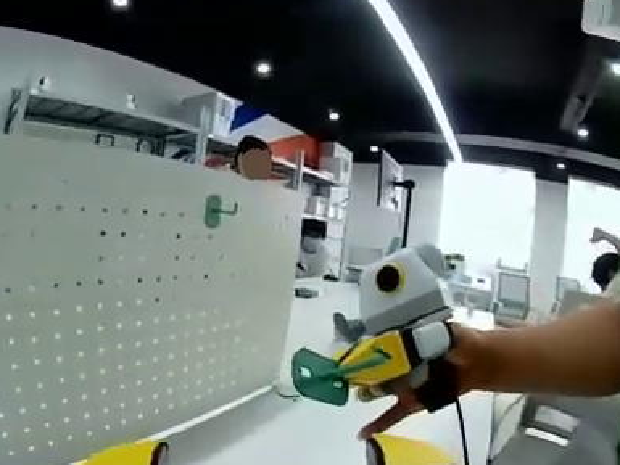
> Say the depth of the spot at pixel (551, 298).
4476 millimeters
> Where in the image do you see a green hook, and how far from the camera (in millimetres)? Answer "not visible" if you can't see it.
(321, 377), 155 millimeters
